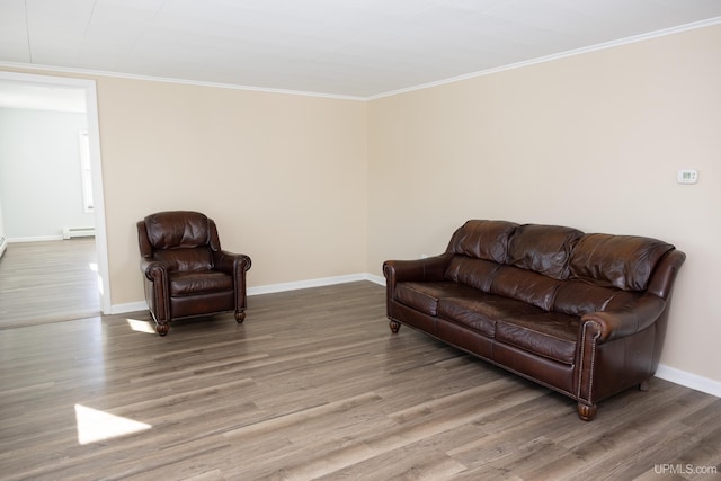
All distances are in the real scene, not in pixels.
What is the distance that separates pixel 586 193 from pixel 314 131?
134 inches

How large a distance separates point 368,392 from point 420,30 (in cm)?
253

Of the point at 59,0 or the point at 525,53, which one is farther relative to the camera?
the point at 525,53

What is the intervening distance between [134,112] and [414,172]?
3.12 meters

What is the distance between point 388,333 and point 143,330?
230 cm

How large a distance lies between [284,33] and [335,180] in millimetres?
2990

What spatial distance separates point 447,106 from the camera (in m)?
5.10

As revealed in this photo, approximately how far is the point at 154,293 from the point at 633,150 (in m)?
4.12

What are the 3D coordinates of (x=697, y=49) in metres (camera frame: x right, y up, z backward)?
(2.25, 1.27, -3.15)

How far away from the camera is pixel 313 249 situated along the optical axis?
6219mm

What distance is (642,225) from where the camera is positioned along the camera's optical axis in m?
3.50

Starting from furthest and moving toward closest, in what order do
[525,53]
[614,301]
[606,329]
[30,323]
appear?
1. [30,323]
2. [525,53]
3. [614,301]
4. [606,329]

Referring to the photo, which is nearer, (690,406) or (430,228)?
(690,406)

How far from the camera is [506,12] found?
9.68ft

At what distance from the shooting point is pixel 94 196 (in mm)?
4809

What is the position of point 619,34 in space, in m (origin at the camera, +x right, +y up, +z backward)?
(1.84, 1.47, -3.37)

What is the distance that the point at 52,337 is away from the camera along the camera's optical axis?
14.0 feet

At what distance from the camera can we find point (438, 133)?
5.25m

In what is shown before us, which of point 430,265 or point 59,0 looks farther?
point 430,265

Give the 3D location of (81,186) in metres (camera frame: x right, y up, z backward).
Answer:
(-5.89, 1.14, -10.00)

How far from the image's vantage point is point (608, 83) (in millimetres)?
3646

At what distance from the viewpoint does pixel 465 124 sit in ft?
16.1

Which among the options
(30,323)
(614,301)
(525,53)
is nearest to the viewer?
(614,301)
